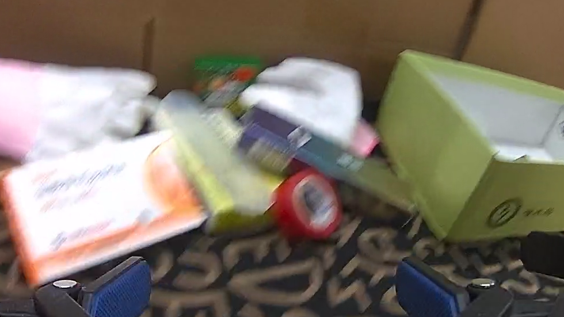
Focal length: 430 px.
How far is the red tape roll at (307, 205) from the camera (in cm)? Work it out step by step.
Real size ≈ 4.5 cm
Opposite edges: (290, 176), (322, 238)
Size in the image = √((322 - 290)² + (238 - 176)²) = 70 px
Distance = focal length × real size / size in the image = 430 × 4.5 / 70 = 27.6 cm
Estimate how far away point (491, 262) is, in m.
0.30
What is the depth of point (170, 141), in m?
0.27
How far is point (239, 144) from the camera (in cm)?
29.0
